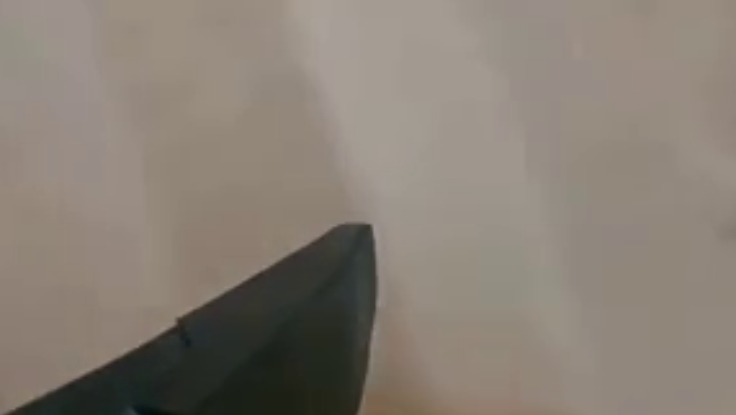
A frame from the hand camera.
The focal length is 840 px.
Camera distance of the surface at (572, 369) (centimeters)?
=> 23.0 cm
Camera distance of the surface at (423, 248) (centimeters)?
=> 22.8 cm
What's the camera depth reading for the surface at (572, 42) (centimeters)?
=> 23.3 cm
